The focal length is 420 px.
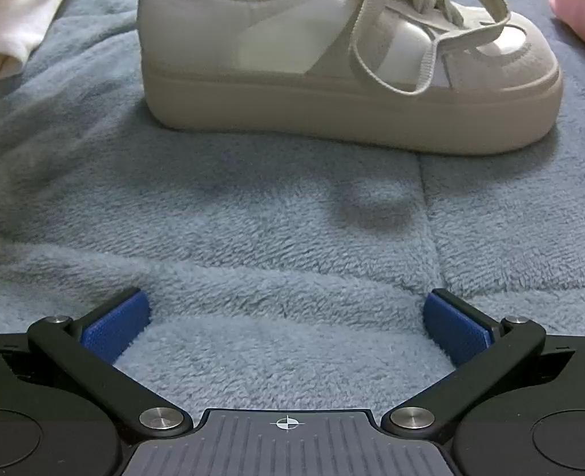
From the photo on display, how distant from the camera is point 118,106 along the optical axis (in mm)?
225

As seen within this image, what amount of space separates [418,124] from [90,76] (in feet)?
0.701

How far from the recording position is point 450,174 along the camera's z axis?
0.193 metres

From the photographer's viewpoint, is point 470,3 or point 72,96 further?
point 470,3

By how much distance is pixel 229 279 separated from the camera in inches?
5.96

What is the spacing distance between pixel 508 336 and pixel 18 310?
0.524 feet

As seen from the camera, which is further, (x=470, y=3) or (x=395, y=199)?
(x=470, y=3)

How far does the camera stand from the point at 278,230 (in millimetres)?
168

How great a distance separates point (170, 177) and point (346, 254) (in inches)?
3.40

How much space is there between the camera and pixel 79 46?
289 mm

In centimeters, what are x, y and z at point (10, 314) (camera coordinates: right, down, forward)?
(-10.7, 3.2, 13.5)

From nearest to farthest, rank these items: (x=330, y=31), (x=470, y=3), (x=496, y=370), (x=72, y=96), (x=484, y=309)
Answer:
(x=496, y=370) → (x=484, y=309) → (x=330, y=31) → (x=72, y=96) → (x=470, y=3)

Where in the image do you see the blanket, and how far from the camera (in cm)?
(285, 214), 17.4 cm

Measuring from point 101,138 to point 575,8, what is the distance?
419 millimetres

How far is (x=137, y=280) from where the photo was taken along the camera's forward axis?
0.150 metres

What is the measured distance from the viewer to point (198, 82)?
0.182m

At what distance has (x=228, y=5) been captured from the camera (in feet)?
0.528

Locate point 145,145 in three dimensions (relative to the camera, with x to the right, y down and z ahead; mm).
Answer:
(-74, -45, 202)
